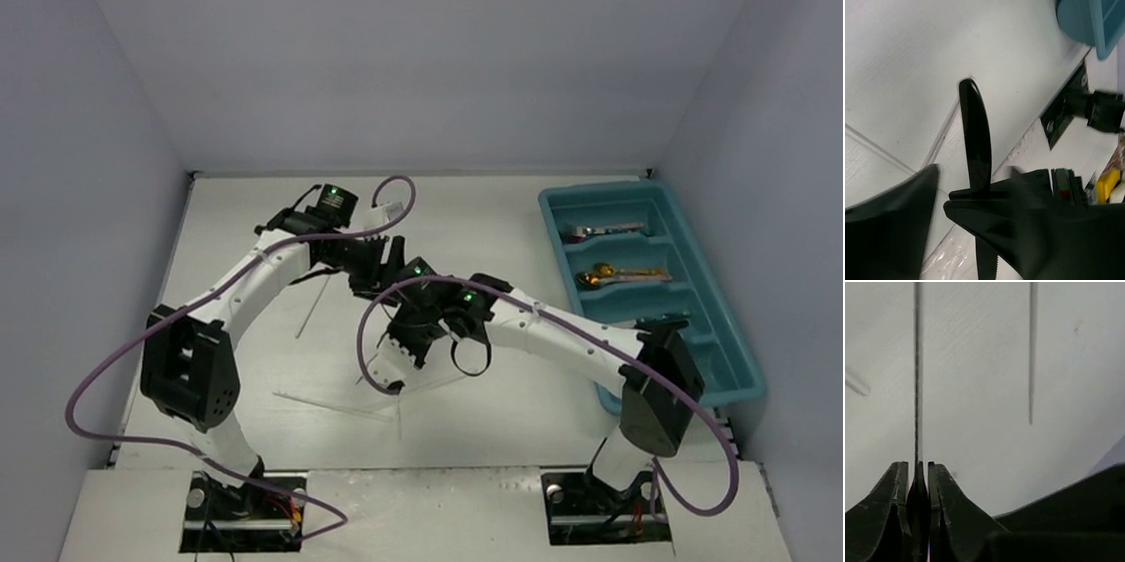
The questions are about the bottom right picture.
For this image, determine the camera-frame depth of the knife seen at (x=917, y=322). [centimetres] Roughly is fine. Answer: It's 28 cm away.
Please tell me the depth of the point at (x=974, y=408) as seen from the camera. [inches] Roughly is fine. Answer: I'd say 15 in.
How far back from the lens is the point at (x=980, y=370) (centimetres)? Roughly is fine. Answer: It's about 36 cm away.
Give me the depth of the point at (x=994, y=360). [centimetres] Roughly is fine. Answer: Its depth is about 37 cm.
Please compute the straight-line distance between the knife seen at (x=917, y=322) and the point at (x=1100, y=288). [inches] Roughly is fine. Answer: My estimate is 9 in.
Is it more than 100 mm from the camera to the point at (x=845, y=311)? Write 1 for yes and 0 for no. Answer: 1
